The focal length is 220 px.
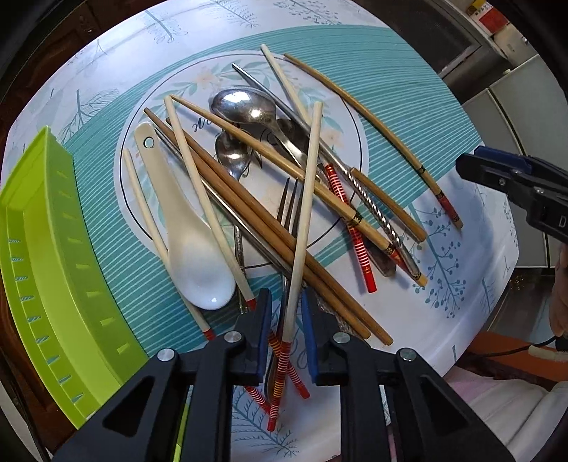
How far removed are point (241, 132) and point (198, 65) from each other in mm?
107

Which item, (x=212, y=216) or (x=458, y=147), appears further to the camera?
(x=458, y=147)

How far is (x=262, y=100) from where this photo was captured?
136mm

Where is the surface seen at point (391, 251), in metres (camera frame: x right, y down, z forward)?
(0.071, 0.007, 0.130)

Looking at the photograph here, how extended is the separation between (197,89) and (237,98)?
0.138ft

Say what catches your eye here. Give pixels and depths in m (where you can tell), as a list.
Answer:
- plate (348, 117): 0.157 m
- tray (53, 249)

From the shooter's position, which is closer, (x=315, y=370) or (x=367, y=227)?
(x=315, y=370)

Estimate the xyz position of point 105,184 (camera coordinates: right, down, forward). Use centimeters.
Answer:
(-13.9, -4.4, 12.6)

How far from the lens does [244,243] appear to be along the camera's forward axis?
13.8 cm

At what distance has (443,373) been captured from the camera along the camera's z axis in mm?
159

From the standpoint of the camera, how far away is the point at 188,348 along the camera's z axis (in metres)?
0.129

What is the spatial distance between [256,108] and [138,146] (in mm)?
84

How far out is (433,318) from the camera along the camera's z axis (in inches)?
6.24

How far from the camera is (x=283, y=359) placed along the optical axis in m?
0.123

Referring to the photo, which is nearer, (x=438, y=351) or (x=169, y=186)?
(x=169, y=186)

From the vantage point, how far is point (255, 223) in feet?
0.422

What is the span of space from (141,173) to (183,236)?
6.2 centimetres

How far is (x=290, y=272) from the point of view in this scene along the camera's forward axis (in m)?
0.134
